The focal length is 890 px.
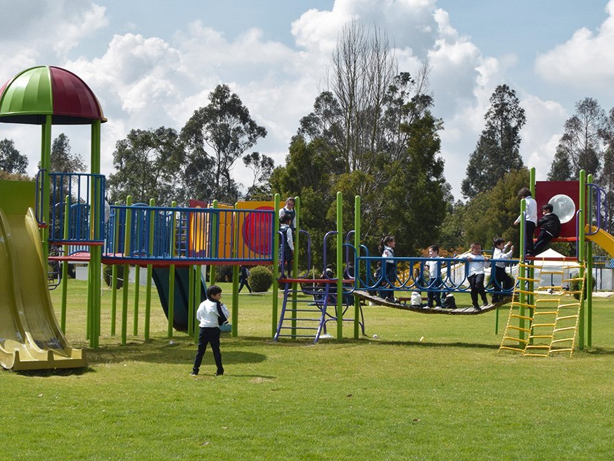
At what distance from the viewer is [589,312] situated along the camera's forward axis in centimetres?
1864

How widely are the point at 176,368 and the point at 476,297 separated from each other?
7.34 meters

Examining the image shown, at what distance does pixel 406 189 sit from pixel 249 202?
27061 mm

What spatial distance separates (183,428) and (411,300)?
13.0m

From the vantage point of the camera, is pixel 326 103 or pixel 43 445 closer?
pixel 43 445

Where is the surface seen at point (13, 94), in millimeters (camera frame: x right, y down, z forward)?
(-5532, -2556, 16852)

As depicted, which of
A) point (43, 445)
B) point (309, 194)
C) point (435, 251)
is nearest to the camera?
point (43, 445)

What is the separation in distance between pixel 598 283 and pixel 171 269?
54.9m

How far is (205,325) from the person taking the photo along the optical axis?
535 inches

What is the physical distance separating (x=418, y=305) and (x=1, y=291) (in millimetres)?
8700

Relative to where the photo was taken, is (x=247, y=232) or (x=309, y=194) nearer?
(x=247, y=232)

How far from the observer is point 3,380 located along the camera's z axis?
41.9 feet

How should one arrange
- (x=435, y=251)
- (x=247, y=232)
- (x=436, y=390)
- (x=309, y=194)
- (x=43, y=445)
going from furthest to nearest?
(x=309, y=194), (x=435, y=251), (x=247, y=232), (x=436, y=390), (x=43, y=445)

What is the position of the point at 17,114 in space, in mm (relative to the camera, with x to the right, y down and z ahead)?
(-5371, -2152, 16596)

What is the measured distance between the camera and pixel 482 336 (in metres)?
20.9

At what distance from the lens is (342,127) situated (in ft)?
176

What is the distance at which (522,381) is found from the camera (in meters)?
13.2

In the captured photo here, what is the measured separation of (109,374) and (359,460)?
6566mm

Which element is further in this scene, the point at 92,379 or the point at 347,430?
the point at 92,379

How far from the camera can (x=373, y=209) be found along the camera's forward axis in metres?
46.9

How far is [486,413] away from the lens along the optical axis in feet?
34.2

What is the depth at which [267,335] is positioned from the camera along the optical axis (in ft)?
67.9

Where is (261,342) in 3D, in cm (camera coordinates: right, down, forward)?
(-97, 238, 1884)
